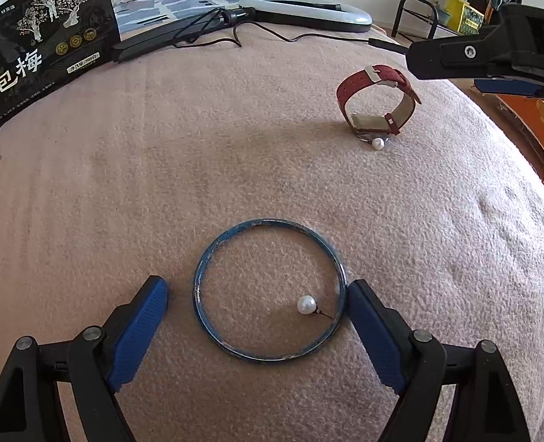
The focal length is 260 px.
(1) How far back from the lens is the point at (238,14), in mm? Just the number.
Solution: 301
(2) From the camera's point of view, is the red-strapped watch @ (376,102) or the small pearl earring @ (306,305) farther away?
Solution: red-strapped watch
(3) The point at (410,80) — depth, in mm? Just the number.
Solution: 252
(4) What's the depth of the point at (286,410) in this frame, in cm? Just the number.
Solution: 8.8
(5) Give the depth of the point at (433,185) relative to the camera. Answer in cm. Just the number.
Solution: 16.0
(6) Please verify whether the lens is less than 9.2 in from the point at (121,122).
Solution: yes
